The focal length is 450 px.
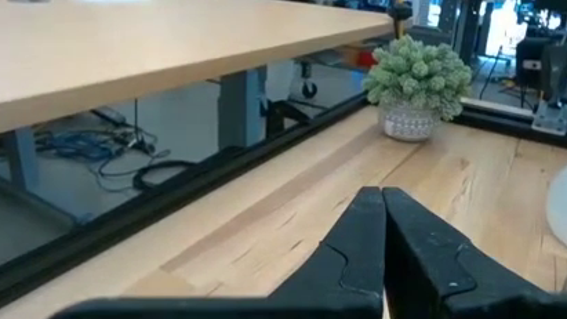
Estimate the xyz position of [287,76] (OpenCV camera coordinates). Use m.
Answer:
(0.041, -0.626, 3.372)

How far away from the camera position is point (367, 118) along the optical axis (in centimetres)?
76.1

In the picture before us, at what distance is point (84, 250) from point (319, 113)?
0.410m

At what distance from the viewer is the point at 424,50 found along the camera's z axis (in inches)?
24.09

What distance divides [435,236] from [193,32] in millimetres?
755

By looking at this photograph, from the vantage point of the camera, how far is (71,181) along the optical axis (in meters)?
2.242

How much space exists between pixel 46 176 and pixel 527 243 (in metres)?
2.297

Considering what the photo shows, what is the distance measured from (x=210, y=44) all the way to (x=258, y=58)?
0.074m

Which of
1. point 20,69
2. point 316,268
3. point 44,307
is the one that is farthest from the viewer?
point 20,69

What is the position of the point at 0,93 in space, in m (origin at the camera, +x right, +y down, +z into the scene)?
(-0.253, -0.061, 0.437)

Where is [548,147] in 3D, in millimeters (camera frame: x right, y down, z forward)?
(420, -19, 659)

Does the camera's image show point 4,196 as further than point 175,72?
Yes

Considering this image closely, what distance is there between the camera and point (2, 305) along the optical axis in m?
0.333

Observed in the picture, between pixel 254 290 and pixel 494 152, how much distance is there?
1.466 ft

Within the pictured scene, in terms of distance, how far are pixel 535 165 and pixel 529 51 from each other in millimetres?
167

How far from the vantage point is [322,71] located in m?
3.975

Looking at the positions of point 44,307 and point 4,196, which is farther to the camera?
point 4,196

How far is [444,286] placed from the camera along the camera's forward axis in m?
0.061

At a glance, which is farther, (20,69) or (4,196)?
(4,196)

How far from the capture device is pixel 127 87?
51.2cm

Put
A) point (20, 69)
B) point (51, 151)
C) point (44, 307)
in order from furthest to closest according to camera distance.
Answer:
point (51, 151)
point (20, 69)
point (44, 307)

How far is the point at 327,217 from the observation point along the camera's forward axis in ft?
1.517

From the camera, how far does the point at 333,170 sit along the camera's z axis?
0.566 metres
